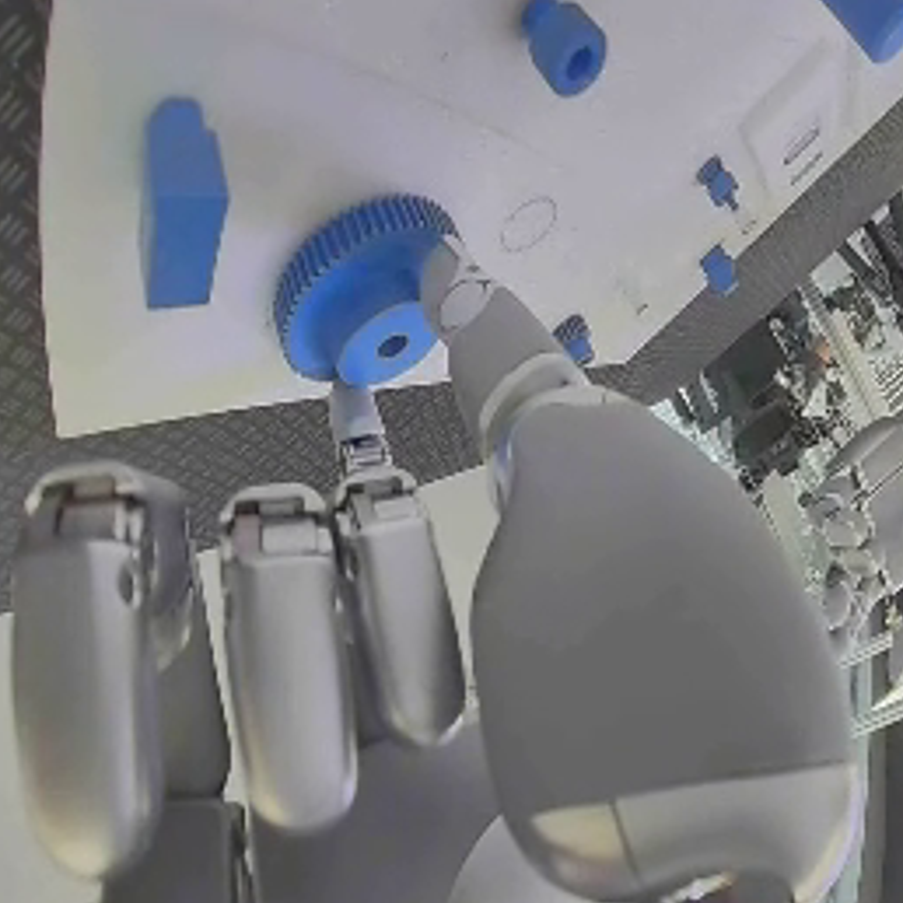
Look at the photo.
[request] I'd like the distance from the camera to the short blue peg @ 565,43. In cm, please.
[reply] Looks like 7.4 cm.
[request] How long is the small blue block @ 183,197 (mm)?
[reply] Best guess, 31 mm.
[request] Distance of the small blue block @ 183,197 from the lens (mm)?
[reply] 60 mm.
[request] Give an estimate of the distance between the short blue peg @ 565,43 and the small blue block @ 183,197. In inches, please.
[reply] Roughly 2.7 in.
